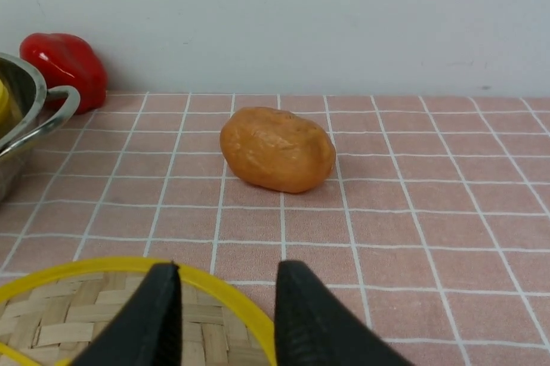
**Question:** Planning a pinch grasp on the orange potato-like toy: how wide is it in millimetres? Digits only.
**Answer:** 63

**Question:** Estimate the physical length of the orange potato-like toy from the picture. Report lengths in millimetres. Digits only.
**Answer:** 93

**Question:** What depth would a depth sensor at the camera report for the orange potato-like toy in millimetres? Digits only.
**Answer:** 407

